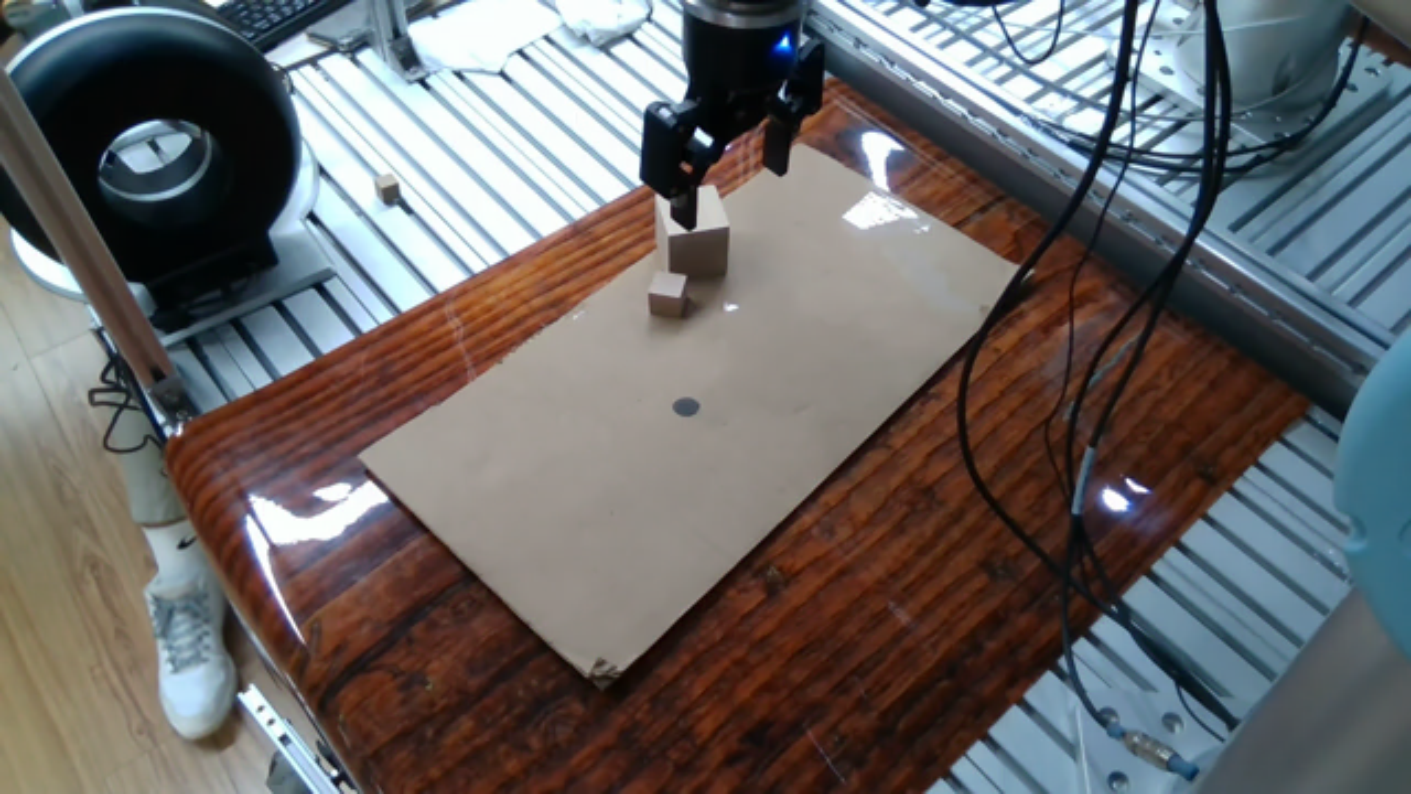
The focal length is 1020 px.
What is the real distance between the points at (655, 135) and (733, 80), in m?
0.062
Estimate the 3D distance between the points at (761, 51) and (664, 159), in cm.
9.1
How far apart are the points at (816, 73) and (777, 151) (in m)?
0.066
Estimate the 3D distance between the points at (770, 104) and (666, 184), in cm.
8.8
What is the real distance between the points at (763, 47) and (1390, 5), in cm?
33.7
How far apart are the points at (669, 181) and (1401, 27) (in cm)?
41.0
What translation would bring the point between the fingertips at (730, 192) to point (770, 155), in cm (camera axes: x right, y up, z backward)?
3.0, 3.0, -1.1
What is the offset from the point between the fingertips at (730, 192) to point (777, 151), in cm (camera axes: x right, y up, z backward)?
3.4, 3.1, -0.3
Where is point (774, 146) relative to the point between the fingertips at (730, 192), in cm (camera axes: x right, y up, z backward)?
3.2, 3.4, -0.2
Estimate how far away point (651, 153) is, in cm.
67.0
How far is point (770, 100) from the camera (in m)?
0.676
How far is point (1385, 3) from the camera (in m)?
0.355
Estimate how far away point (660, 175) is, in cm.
67.2
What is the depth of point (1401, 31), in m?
0.361
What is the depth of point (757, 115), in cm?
69.1
